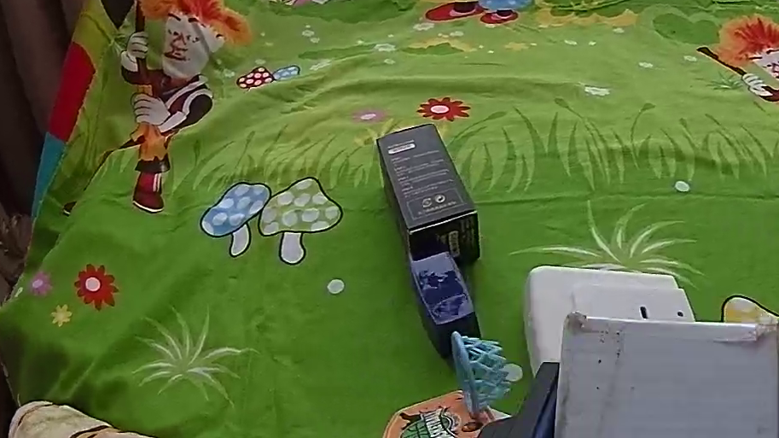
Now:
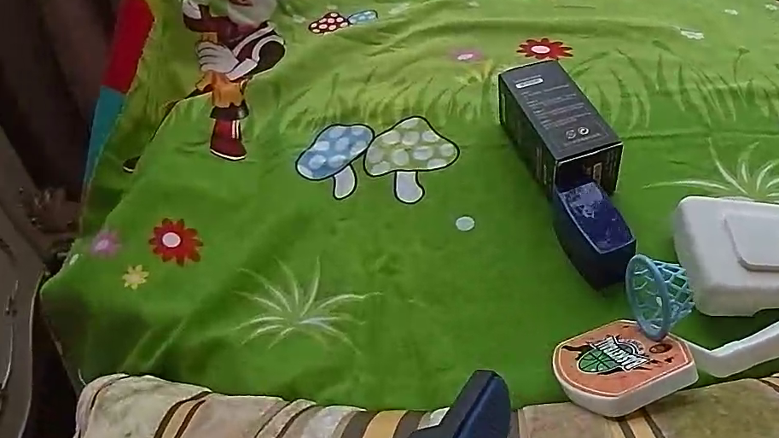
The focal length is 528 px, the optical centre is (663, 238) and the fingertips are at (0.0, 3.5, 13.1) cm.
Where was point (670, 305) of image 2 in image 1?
[476, 386]
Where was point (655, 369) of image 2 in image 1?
out of view
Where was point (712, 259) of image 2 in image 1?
[550, 334]
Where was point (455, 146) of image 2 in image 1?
[339, 209]
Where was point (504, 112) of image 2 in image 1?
[383, 176]
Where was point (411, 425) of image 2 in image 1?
out of view
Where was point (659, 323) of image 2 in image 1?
[470, 401]
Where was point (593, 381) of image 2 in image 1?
out of view
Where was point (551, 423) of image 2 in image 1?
out of view
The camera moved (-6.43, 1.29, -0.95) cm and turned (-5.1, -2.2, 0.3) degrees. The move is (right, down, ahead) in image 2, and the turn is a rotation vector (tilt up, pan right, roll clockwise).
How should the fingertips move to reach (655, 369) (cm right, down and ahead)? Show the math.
In image 1: out of view, so can't triangulate
Depth by eye ≈ 18.5 cm
Right of the camera = (x - centre x) × depth / focal length = (655 - 663) × 18.5 / 528 = -0.3 cm
Down from the camera = (y - centre y) × depth / focal length = (369 - 238) × 18.5 / 528 = 4.6 cm
From the fingertips = (right, down, depth) - fingertips = (-0.3, 4.6, 18.5) - (0.0, 3.5, 13.1) = (-0.3, 1.1, 5.4) cm
Between the fingers? no
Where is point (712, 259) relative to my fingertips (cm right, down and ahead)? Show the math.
In image 1: (550, 334)
Lens distortion: small
With the camera's turn undone = (550, 334) rotated by (5.1, 2.2, -0.3) degrees = (573, 286)
Disparity in x = 573 - 712 = -139 px
Pixels from centre = 573 - 663 = -90 px
Depth = (focal length × move right - pixels from centre × move ahead) / disparity = (528 × (-6.43) - (-90) × (-0.95)) / (-139) = (-3395.04 - 85.5) / (-139) = -3480.54 / (-139) = 25.0 cm
Right of the camera = (x - centre x) × depth / focal length = (712 - 663) × 25.0 / 528 = 2.3 cm
Down from the camera = (y - centre y) × depth / focal length = (259 - 238) × 25.0 / 528 = 1.0 cm
From the fingertips = (right, down, depth) - fingertips = (2.3, 1.0, 25.0) - (0.0, 3.5, 13.1) = (2.3, -2.5, 11.9) cm
Between the fingers? no
